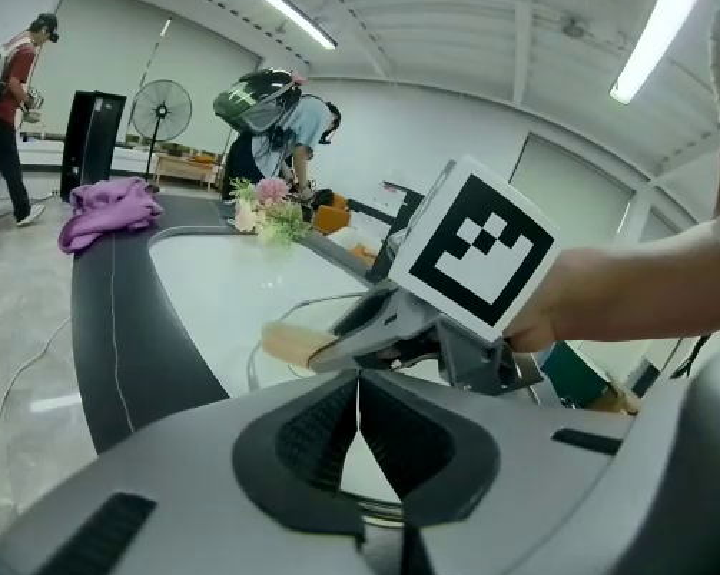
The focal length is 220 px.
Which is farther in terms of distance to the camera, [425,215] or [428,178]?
[428,178]

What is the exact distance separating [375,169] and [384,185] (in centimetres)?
47.5

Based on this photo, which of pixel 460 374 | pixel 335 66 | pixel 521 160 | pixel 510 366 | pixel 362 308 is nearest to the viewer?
pixel 460 374

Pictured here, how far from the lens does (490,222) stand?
81mm

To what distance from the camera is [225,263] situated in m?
0.272

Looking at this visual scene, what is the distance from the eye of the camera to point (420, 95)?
7.723 feet

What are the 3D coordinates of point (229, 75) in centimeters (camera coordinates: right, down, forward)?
(-218.5, -348.2, 223.2)

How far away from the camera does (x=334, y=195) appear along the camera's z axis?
3196 millimetres

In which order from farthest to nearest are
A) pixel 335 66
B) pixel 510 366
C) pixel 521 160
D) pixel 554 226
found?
pixel 335 66 → pixel 521 160 → pixel 510 366 → pixel 554 226

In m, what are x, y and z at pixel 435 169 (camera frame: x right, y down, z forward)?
(1.021, -1.546, 2.522)

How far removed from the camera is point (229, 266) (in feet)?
0.890

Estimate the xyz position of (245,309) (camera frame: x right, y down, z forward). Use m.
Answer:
(-0.128, 0.027, 0.226)

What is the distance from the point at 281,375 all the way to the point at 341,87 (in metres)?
4.460

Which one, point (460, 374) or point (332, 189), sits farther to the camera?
point (332, 189)

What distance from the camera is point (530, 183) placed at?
6.857 ft

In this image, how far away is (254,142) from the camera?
881 millimetres

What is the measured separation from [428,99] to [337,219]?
2241 mm

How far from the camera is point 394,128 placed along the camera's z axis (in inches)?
103.51

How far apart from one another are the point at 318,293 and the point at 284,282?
5.3cm

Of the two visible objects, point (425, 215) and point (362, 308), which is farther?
point (362, 308)

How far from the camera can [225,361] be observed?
0.538 ft

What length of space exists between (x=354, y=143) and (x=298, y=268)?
3.428 m

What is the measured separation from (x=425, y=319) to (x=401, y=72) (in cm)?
387.9
